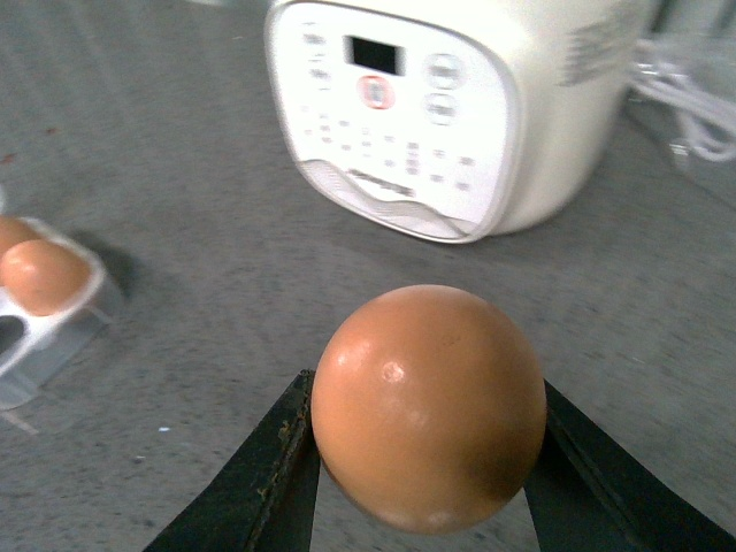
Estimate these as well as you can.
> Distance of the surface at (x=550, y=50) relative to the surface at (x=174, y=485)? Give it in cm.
25.8
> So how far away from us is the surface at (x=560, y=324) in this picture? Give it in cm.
26.3
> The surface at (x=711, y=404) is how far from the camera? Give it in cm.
22.6
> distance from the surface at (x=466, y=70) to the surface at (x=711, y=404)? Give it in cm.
20.2
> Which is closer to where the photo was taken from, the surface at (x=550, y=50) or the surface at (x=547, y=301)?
surface at (x=550, y=50)
